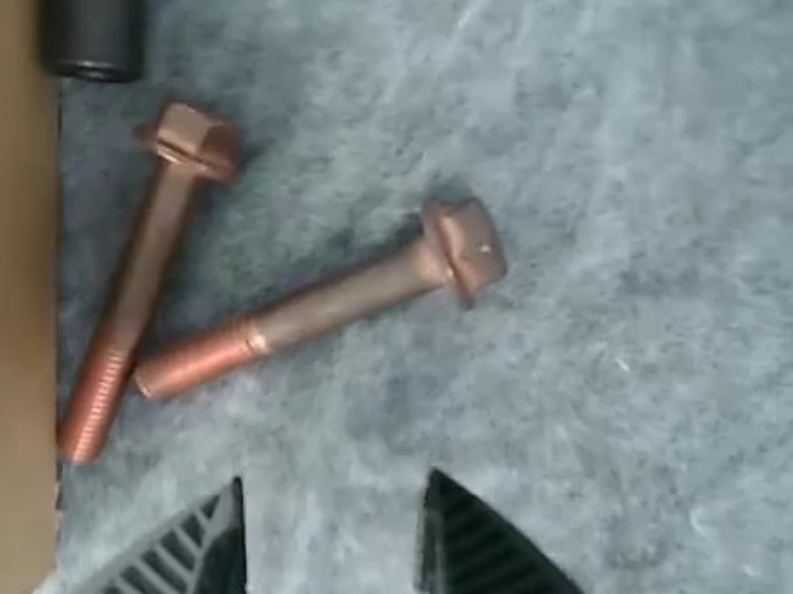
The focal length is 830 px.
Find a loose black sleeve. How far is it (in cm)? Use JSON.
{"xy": [92, 10], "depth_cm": 15.9}
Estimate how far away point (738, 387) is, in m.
0.16
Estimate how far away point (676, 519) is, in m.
0.16
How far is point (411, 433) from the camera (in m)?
0.17
